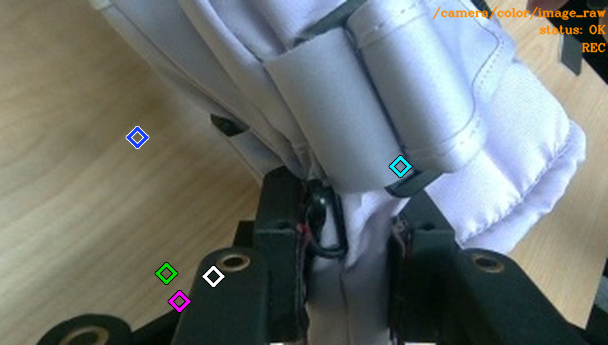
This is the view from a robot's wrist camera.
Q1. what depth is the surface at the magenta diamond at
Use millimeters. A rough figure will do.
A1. Approximately 152 millimetres

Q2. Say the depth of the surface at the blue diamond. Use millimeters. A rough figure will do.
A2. Approximately 171 millimetres

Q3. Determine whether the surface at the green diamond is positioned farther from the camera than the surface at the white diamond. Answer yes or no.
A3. Yes

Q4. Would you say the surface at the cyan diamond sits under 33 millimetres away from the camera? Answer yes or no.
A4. No

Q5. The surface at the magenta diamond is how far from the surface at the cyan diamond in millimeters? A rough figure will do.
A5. Approximately 113 millimetres

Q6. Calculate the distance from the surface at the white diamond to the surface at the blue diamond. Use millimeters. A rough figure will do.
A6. Approximately 122 millimetres

